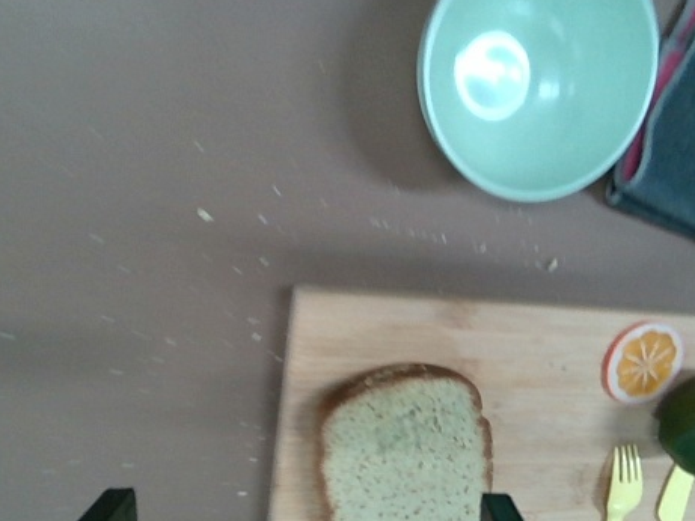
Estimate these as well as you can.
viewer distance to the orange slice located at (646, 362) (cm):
37.4
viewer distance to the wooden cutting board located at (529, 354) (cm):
36.1
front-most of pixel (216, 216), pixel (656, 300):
pixel (216, 216)
